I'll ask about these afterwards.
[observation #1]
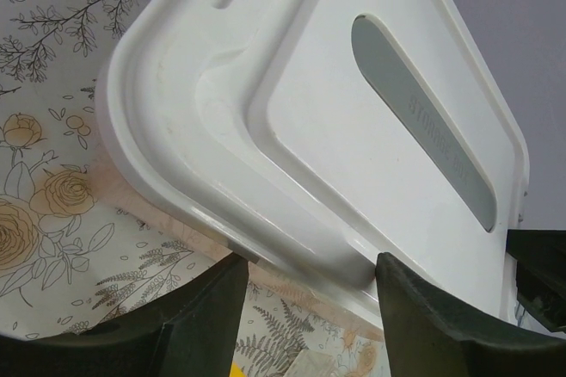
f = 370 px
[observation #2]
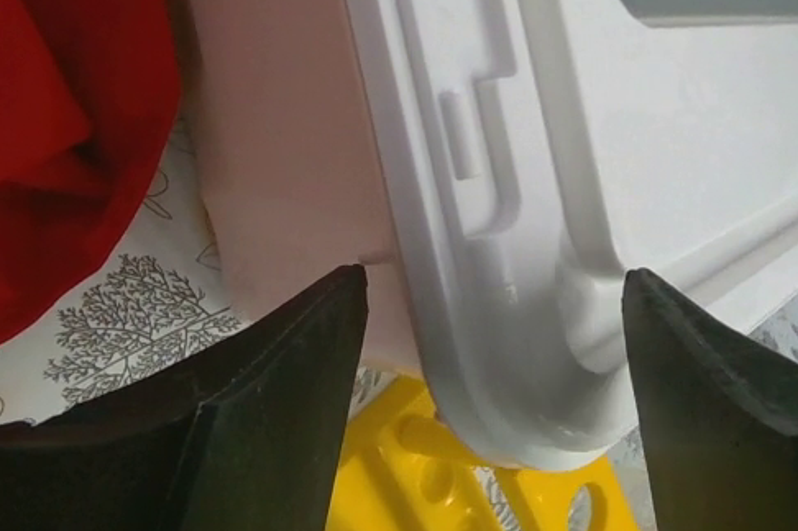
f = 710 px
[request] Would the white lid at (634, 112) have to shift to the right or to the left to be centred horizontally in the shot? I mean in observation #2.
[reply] Left
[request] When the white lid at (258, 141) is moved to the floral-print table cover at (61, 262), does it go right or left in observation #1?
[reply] Left
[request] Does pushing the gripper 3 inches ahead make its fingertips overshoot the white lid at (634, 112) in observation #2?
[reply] Yes
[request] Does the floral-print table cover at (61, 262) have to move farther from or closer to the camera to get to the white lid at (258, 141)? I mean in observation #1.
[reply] Closer
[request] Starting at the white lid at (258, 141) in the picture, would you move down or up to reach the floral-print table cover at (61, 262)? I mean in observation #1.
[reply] Down
